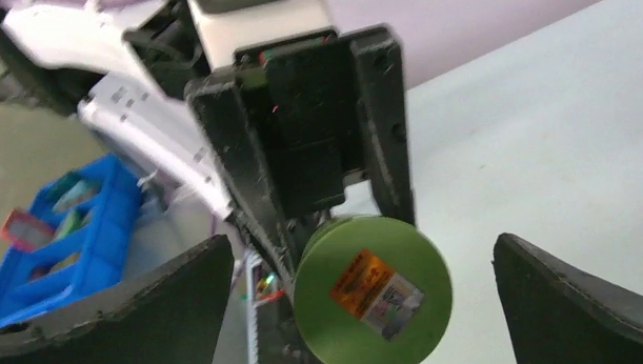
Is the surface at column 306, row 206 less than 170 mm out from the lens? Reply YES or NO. NO
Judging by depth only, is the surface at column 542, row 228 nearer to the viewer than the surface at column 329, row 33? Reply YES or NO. NO
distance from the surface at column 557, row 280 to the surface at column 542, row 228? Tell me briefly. Approximately 455 mm.
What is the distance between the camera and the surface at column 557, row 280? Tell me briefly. Maybe 97 mm.
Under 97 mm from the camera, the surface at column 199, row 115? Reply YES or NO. NO
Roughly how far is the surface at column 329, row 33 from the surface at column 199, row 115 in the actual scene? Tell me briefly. Just about 69 mm.
